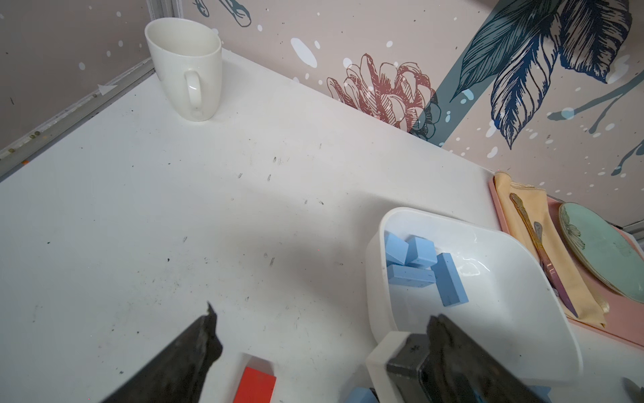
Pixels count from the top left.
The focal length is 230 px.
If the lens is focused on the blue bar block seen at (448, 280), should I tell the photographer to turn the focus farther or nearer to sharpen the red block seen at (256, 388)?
nearer
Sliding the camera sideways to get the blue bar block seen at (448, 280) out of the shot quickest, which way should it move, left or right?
left
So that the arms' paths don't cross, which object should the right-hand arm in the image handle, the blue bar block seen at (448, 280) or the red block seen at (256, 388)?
the blue bar block
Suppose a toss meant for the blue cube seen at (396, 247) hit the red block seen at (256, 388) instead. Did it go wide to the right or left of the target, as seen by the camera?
left
